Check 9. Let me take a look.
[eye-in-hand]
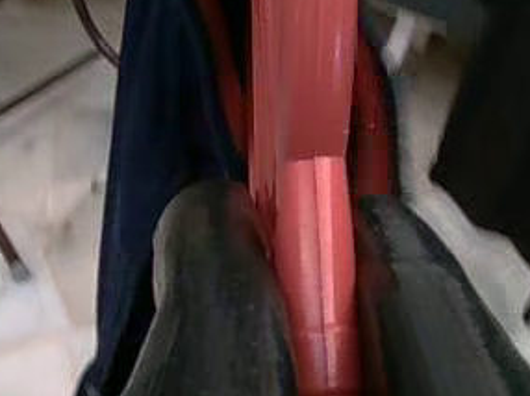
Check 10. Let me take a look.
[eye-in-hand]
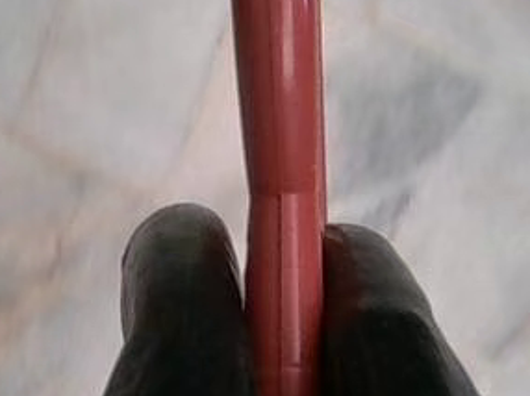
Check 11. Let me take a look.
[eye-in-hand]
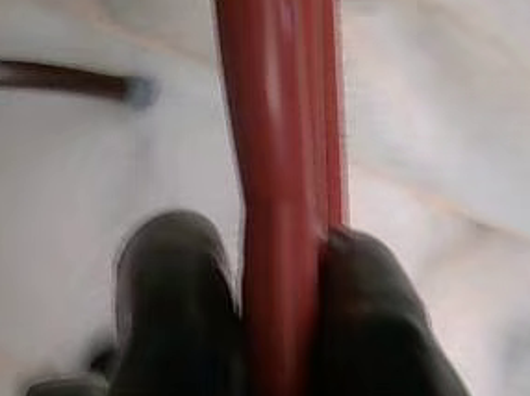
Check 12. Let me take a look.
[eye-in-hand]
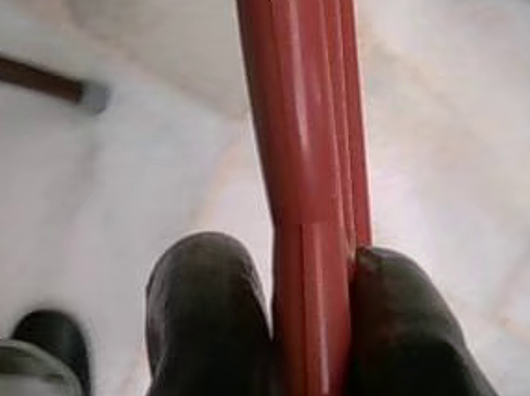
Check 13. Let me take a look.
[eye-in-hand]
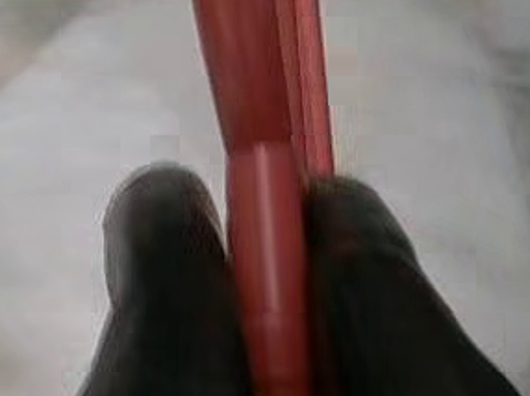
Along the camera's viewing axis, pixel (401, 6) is 91.7 centimetres out.
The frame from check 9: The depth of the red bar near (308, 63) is 7.5 centimetres.
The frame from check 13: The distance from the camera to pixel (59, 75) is 77.2 centimetres.
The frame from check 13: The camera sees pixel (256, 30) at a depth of 7.8 centimetres.
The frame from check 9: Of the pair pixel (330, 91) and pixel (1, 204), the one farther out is pixel (1, 204).
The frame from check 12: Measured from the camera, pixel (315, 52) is 7.8 centimetres away.
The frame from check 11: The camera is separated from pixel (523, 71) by 63.7 centimetres.
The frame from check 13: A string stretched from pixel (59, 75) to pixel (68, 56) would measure 2.3 centimetres.
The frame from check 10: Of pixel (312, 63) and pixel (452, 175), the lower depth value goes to pixel (312, 63).
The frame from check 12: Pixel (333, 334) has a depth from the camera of 7.3 centimetres.
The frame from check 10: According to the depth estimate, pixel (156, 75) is 64.3 centimetres from the camera.
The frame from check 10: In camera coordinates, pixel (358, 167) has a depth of 67.4 centimetres.
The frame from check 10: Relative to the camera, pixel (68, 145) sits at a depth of 61.9 centimetres.
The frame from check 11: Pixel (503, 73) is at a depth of 63.4 centimetres.
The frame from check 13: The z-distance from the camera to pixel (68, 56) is 78.2 centimetres.
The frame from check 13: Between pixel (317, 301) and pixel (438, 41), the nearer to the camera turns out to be pixel (317, 301).
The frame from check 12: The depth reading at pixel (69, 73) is 59.0 centimetres.
